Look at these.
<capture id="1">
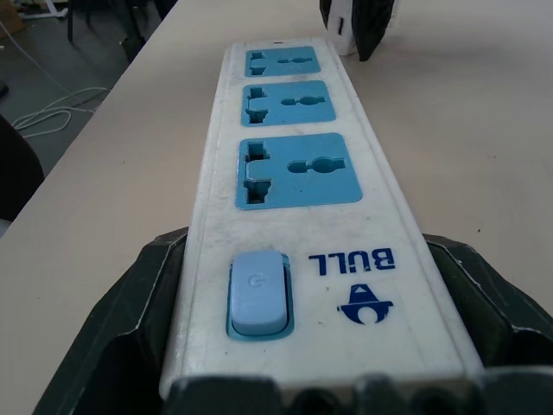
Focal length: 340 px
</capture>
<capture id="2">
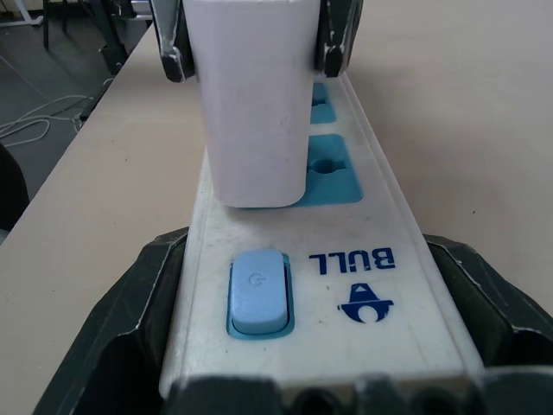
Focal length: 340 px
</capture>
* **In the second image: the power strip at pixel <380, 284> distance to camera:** 0.069 m
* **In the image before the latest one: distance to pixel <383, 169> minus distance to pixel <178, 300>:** 0.025 m
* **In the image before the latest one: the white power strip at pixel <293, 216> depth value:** 0.080 m
